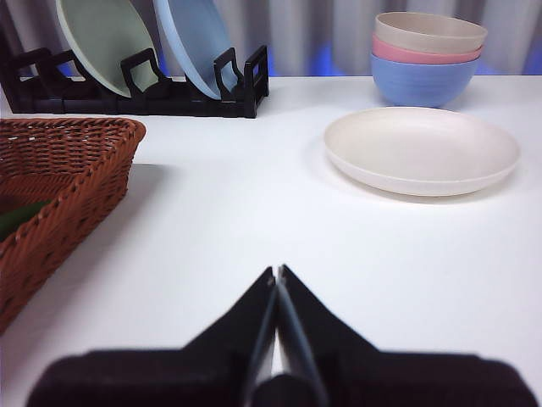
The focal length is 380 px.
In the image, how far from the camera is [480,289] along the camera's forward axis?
10.54 inches

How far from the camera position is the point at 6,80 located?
1.973 feet

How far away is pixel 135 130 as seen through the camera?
0.367 meters

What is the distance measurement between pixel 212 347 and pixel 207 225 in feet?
0.893

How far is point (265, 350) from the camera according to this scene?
9.9 cm

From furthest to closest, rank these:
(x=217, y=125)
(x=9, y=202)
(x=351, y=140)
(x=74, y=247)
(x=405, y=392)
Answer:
(x=217, y=125) → (x=351, y=140) → (x=9, y=202) → (x=74, y=247) → (x=405, y=392)

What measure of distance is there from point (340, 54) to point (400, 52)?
256 mm

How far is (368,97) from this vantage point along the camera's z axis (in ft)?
2.079

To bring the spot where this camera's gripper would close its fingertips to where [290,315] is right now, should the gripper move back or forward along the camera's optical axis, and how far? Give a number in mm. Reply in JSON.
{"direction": "back", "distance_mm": 24}

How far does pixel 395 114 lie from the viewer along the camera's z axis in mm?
493

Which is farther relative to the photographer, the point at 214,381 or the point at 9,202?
the point at 9,202

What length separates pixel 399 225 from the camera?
33.4 centimetres

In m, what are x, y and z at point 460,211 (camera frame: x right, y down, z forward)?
(0.165, 0.008, 0.347)

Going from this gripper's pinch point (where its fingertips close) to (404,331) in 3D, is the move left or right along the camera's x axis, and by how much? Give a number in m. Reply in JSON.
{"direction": "right", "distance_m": 0.079}

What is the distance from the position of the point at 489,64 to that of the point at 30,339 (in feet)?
2.567

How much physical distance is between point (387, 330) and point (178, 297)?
14.4cm

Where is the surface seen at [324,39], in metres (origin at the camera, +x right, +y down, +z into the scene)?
(0.089, -0.307, 0.721)

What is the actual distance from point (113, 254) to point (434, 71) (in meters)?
0.436

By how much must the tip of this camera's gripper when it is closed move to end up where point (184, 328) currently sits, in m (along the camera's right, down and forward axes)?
(-0.062, 0.053, 0.126)

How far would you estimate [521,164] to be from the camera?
419 millimetres

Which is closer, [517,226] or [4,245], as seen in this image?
[4,245]

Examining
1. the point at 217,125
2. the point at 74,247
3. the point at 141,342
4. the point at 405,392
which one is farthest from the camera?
the point at 217,125

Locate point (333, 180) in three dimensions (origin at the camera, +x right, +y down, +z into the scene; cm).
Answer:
(5.9, -2.4, 40.6)

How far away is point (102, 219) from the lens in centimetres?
35.0

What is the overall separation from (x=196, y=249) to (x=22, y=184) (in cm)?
22.0

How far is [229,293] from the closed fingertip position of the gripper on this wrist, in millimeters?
159

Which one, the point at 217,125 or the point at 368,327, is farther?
the point at 217,125
